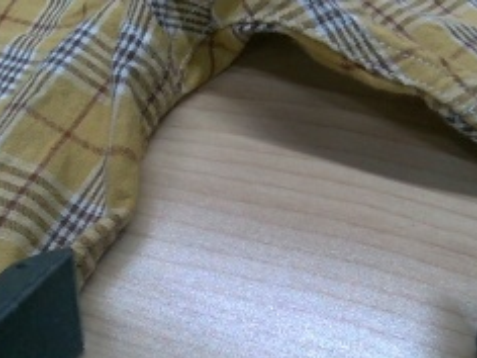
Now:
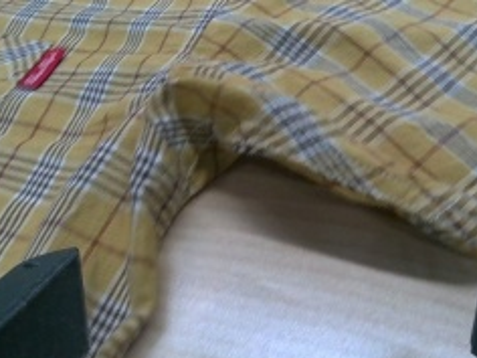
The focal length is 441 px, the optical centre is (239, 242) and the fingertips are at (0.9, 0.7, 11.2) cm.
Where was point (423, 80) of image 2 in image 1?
out of view
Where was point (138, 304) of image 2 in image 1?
[115, 202]
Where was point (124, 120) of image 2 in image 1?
[106, 3]
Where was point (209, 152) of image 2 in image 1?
[204, 46]
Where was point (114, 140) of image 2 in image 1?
[93, 22]
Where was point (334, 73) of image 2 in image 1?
out of view
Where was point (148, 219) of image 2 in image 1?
[132, 106]
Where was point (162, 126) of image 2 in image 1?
[152, 1]
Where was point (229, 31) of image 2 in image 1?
out of view
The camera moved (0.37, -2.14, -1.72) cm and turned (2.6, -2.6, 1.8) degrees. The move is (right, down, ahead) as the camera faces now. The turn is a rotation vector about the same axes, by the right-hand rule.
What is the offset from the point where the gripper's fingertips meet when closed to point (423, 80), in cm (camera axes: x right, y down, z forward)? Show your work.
Match in image 1: out of view, so can't triangulate
Depth ~ 16.9 cm
Right of the camera = (x - centre x) * depth / focal length = (423 - 239) * 16.9 / 441 = 7.1 cm
Down from the camera = (y - centre y) * depth / focal length = (80 - 242) * 16.9 / 441 = -6.2 cm
From the fingertips = (right, down, depth) - fingertips = (7.1, -6.2, 16.9) - (0.9, 0.7, 11.2) = (6.2, -6.9, 5.7) cm
Between the fingers? no
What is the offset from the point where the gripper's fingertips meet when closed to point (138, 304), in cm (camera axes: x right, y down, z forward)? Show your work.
Match in image 1: (115, 202)
Lens distortion: small
Corrected for the turn = (115, 202) rotated by (-2.6, 2.6, -1.8) degrees = (136, 226)
Disparity in y = 226 - 304 = -78 px
Pixels from centre = 226 - 242 = -16 px
Depth = (focal length * move down - pixels from centre * move ahead) / disparity = (441 * (-2.14) - (-16) * (-1.72)) / (-78) = (-943.74 - 27.52) / (-78) = -971.26 / (-78) = 12.5 cm
Right of the camera = (x - centre x) * depth / focal length = (138 - 239) * 12.5 / 441 = -2.9 cm
Down from the camera = (y - centre y) * depth / focal length = (304 - 242) * 12.5 / 441 = 1.8 cm
From the fingertips = (right, down, depth) - fingertips = (-2.9, 1.8, 12.5) - (0.9, 0.7, 11.2) = (-3.8, 1.1, 1.3) cm
Between the fingers? maybe
